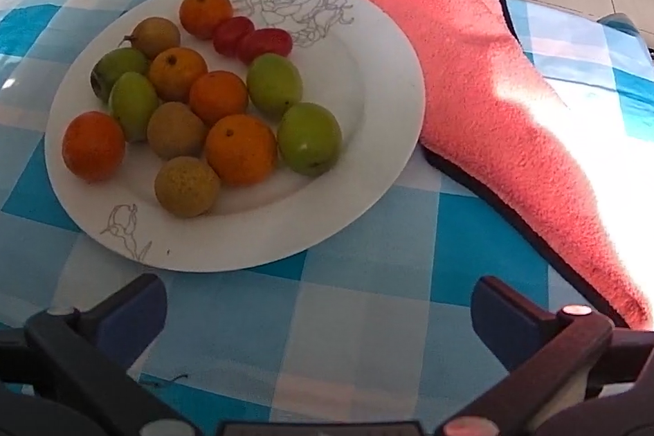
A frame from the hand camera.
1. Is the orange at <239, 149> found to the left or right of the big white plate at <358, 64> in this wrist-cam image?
left
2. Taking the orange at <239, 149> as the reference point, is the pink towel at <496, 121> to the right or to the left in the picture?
right
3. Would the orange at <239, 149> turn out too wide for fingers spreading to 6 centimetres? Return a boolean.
false
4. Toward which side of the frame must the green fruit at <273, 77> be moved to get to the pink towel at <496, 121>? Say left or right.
right
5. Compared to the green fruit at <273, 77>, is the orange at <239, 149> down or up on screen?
down
